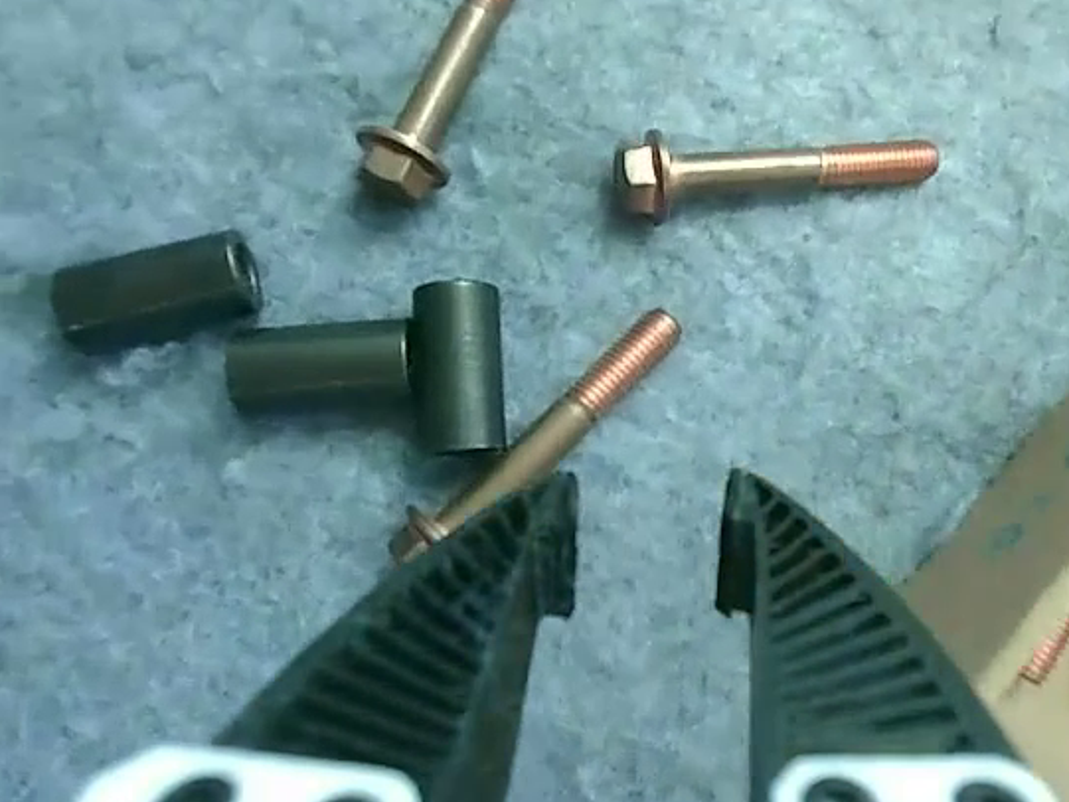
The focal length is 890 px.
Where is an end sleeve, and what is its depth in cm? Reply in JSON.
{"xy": [461, 364], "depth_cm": 17.8}
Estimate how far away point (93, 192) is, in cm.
19.0
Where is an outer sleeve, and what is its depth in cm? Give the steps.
Location: (155, 293)
Endpoints: (146, 250), (167, 340)
Size in the image = √((167 - 146)² + (340 - 250)²) = 92 px
Actual size ≈ 1.8 cm
Distance = focal length · actual size / size in the image = 890 · 1.8 / 92 = 17.4 cm
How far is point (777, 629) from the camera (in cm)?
9.5
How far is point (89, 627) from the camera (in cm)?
17.7
